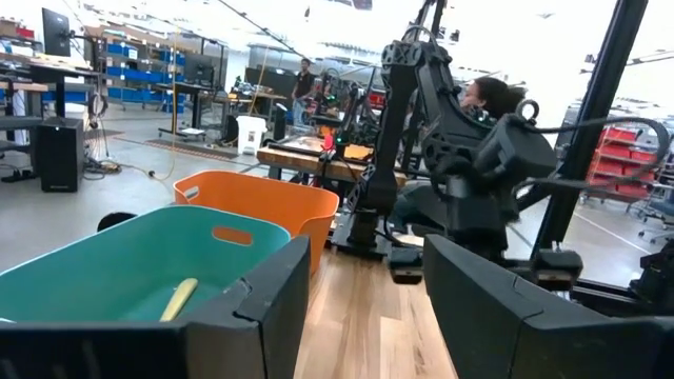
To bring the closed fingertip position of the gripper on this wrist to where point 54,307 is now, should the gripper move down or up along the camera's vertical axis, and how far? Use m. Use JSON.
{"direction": "down", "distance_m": 0.089}

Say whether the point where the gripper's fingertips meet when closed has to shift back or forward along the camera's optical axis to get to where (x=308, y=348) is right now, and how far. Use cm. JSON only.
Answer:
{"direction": "forward", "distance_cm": 31.6}

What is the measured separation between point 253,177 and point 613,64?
2.265 feet

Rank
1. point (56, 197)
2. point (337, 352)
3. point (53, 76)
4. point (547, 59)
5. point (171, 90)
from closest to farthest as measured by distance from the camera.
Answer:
1. point (337, 352)
2. point (56, 197)
3. point (53, 76)
4. point (547, 59)
5. point (171, 90)

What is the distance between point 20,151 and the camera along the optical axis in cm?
336.1

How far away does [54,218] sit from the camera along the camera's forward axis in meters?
2.436

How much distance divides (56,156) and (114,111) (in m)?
3.036

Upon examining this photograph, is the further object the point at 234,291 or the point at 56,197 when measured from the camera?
the point at 56,197

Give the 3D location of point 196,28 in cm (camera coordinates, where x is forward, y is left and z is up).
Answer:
(521.5, 220.2, 251.7)

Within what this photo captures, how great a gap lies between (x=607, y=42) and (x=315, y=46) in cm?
500.6

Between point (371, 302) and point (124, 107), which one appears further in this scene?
point (124, 107)

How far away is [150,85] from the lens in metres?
5.388

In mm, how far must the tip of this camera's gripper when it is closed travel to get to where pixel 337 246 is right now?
614

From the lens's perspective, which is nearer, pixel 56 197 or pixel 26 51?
pixel 56 197

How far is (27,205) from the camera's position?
2553mm

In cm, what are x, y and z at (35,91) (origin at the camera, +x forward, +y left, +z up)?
(323.9, 291.9, 97.1)

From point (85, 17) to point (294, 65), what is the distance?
294.0 centimetres

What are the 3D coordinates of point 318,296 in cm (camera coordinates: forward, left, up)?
(54.2, 3.3, -16.6)

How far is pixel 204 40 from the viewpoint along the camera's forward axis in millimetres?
5206

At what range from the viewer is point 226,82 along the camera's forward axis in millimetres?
5470

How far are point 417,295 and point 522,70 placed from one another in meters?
4.828

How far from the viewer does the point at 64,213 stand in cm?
253.7

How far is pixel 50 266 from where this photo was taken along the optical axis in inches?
12.12

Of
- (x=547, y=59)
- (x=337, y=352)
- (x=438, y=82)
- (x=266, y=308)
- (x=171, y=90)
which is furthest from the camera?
(x=171, y=90)

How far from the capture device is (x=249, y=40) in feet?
17.213

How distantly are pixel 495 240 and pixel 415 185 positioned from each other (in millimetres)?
1578

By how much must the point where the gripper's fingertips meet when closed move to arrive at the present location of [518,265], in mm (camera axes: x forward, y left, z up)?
(227, -168, -54)
